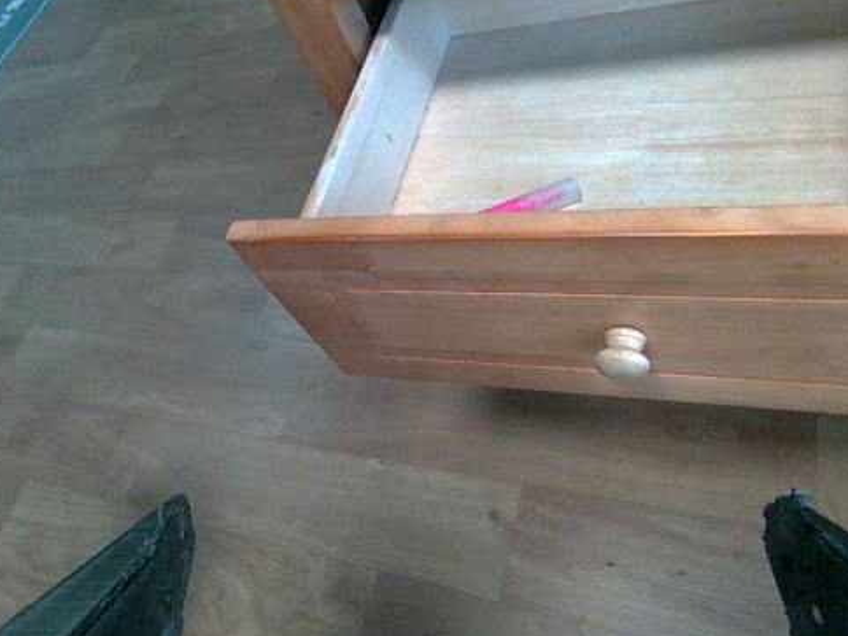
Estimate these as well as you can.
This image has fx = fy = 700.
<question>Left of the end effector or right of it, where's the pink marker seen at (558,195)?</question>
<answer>right</answer>
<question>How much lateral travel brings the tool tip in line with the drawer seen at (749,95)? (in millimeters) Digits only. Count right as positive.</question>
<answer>+193</answer>
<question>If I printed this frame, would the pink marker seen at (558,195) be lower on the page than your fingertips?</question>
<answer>no</answer>
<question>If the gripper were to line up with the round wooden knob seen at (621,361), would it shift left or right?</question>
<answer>right</answer>
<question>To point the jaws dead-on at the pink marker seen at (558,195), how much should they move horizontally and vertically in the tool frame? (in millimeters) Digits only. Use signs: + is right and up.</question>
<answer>[+78, -52]</answer>
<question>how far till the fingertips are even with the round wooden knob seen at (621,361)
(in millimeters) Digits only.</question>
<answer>195</answer>
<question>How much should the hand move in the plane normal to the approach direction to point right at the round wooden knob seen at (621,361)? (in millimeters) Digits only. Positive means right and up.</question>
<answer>[+86, -89]</answer>
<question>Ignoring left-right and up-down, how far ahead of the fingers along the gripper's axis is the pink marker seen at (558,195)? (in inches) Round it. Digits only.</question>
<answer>13</answer>
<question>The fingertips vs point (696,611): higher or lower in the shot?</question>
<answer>higher</answer>
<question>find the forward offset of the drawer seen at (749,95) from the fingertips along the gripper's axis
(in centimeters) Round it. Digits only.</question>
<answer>36</answer>
